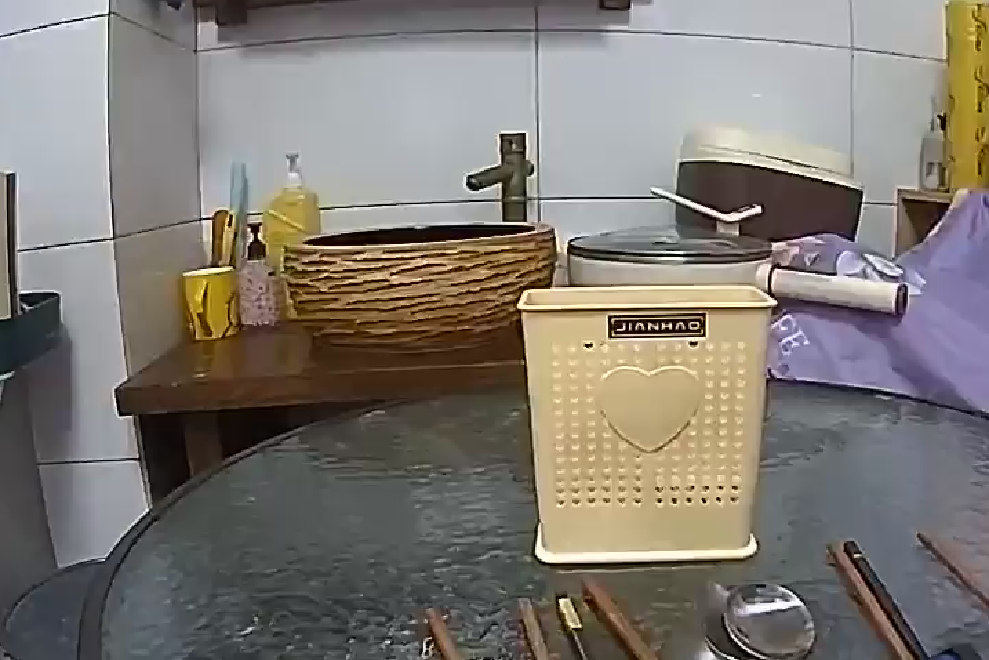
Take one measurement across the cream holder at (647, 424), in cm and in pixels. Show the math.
True span ≈ 13.3 cm
Edge pixels: (532, 426), (762, 422)
Span in the image = √((762 - 532)² + (426 - 422)²) = 230 px
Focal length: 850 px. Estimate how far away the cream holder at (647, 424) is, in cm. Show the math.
Depth = focal length × true span / span in the image = 850 × 13.3 / 230 = 49.2 cm
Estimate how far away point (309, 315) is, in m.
1.09
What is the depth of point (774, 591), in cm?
42.3
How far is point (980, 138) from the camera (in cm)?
133.6
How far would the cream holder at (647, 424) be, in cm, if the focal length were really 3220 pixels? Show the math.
Depth = focal length × true span / span in the image = 3220 × 13.3 / 230 = 186.2 cm
